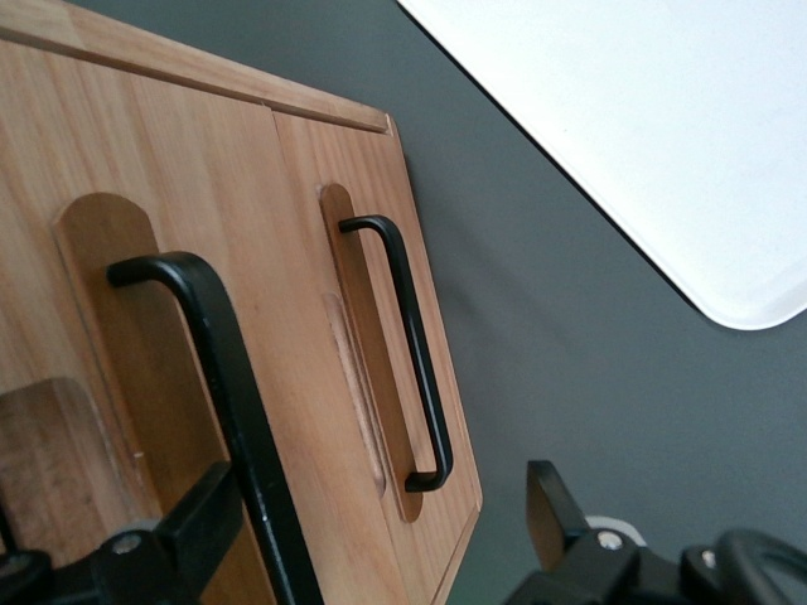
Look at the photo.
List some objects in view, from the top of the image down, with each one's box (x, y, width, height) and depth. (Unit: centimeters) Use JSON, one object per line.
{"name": "wooden cabinet", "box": [0, 0, 480, 605], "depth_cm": 15.6}
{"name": "white board", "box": [398, 0, 409, 330], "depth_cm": 31.2}

